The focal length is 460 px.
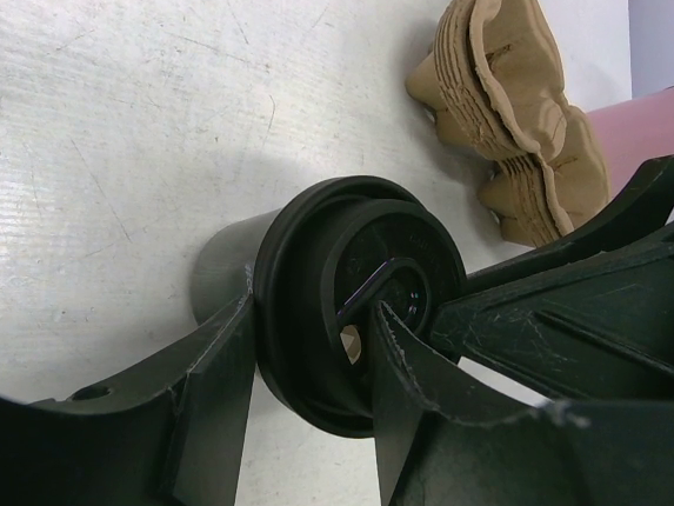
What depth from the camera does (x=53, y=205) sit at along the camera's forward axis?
0.597 feet

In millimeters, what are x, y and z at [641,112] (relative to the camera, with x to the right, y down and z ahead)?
(293, -135, 447)

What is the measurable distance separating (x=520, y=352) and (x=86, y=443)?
138 millimetres

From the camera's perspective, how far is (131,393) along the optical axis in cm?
7.2

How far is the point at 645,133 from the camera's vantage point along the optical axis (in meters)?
0.439

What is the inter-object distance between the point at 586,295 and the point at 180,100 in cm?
19.0

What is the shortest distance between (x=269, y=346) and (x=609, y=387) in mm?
110

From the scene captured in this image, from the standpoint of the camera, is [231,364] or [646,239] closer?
[231,364]

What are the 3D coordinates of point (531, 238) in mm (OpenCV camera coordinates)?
(143, -11, 344)

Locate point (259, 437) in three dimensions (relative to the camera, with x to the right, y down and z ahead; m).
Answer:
(-0.040, 0.094, 0.235)

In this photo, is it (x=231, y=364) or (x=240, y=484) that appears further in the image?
(x=240, y=484)

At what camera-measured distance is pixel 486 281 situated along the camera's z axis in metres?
0.191

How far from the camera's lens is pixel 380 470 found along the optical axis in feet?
0.340

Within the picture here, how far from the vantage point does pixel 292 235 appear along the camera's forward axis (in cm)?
14.2

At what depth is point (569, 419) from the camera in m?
0.033

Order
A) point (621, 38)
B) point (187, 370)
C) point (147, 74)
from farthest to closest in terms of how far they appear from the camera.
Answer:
point (621, 38)
point (147, 74)
point (187, 370)

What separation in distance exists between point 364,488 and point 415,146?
22.6cm

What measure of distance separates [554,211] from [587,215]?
0.077 meters

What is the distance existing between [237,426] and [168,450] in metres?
0.050

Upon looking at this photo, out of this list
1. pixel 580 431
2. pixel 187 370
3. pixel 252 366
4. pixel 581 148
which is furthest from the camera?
pixel 581 148

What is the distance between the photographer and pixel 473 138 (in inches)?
11.65

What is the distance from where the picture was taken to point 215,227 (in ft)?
0.742
